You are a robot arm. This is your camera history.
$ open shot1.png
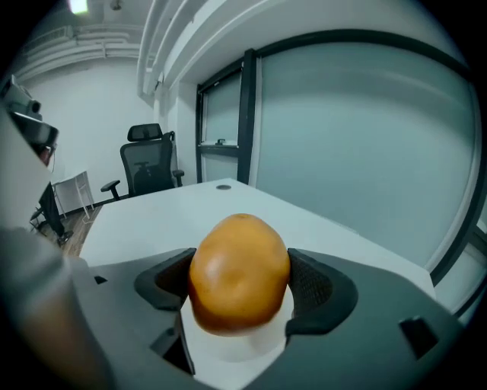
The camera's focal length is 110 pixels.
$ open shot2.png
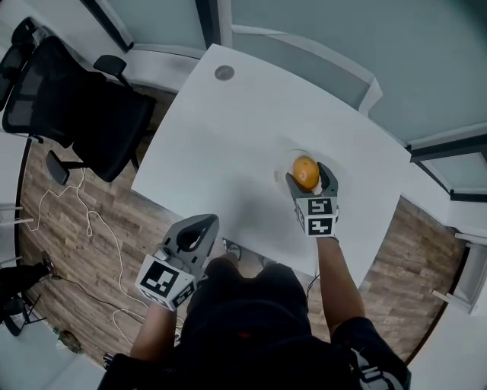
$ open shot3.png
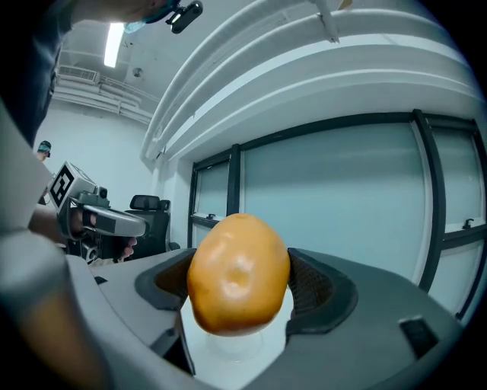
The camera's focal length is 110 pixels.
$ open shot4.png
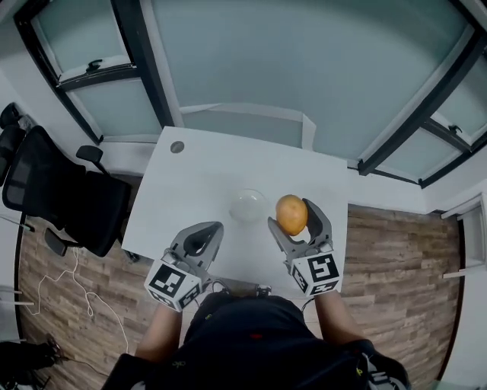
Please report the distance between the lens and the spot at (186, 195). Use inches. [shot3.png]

Somewhere near 68.6 inches.

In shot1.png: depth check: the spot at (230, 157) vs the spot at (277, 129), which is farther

The more distant is the spot at (230, 157).

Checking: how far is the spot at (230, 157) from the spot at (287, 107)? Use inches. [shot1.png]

approx 28.3 inches

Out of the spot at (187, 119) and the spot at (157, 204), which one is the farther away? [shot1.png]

The spot at (187, 119) is the more distant one.

